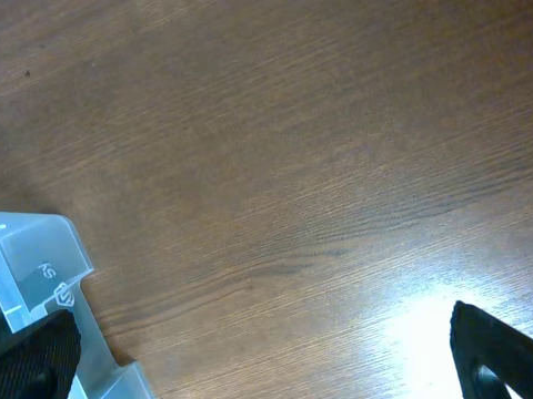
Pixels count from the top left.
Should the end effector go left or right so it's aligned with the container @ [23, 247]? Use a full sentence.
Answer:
In the photo, the container @ [23, 247] is found to the left of the gripper.
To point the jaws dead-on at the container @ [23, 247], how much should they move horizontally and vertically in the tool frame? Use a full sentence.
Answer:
To line the gripper up with the container @ [23, 247] in its own frame, it should move 171 mm to the left and 75 mm down.
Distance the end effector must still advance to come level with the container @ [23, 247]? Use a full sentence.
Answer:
The remaining forward travel before the fingers are even with the container @ [23, 247] is 158 mm.
